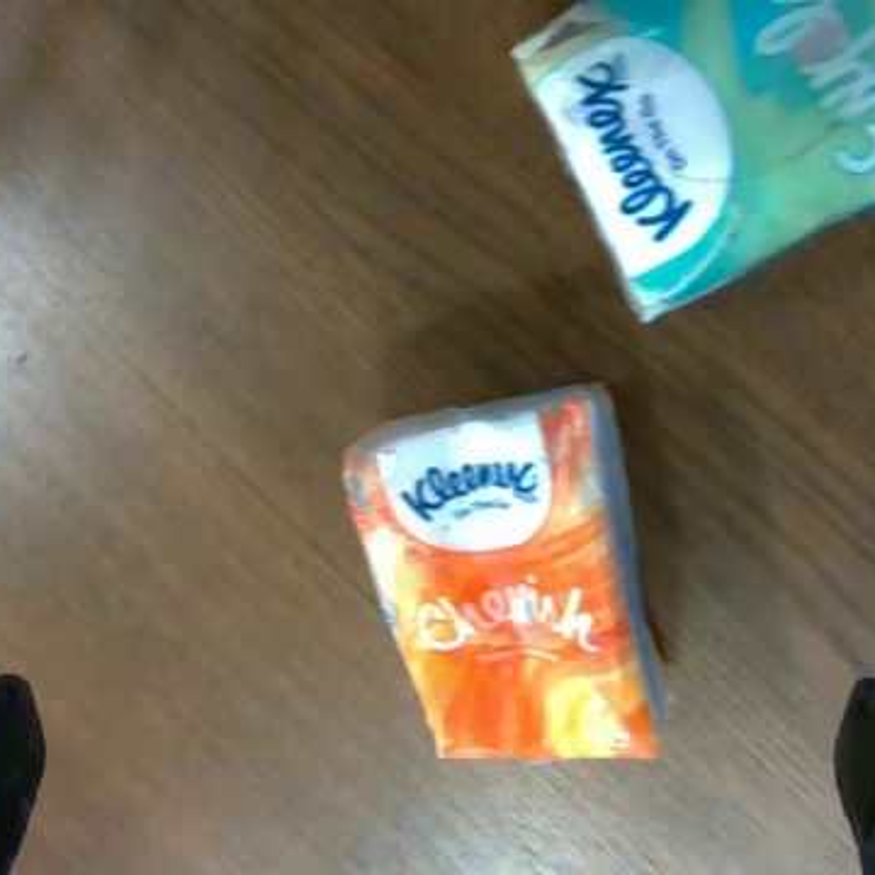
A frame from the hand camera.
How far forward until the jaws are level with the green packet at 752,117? Approx. 5.9 centimetres.
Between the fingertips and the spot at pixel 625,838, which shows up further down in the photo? The spot at pixel 625,838.
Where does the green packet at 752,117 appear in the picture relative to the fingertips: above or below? Above.
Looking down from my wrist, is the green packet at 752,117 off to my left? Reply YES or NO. NO.
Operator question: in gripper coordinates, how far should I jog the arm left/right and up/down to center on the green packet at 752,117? Right 5.0 centimetres, then up 6.5 centimetres.
